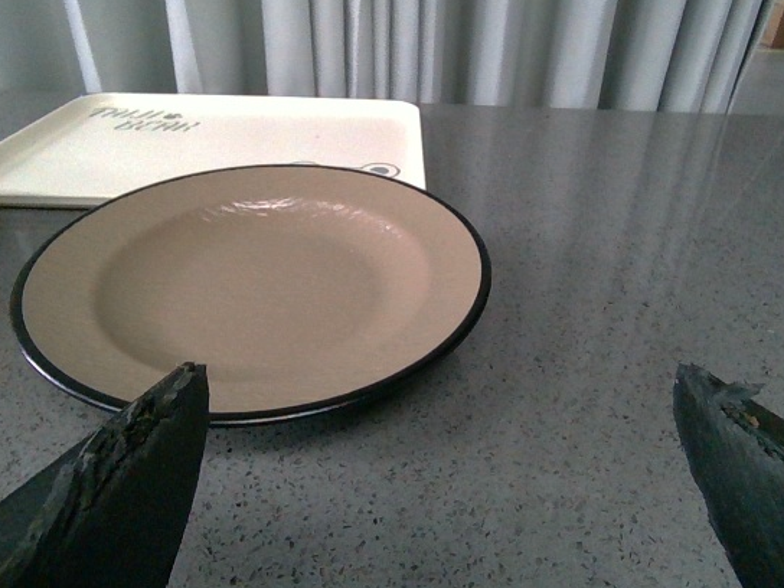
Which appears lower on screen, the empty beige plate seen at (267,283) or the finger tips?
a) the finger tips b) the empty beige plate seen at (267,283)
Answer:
a
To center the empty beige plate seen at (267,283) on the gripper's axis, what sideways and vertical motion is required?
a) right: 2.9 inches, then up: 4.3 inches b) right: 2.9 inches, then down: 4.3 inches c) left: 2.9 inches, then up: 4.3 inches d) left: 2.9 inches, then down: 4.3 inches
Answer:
d
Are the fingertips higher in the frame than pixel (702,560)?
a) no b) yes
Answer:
b
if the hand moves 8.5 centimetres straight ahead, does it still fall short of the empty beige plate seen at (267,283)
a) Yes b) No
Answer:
a
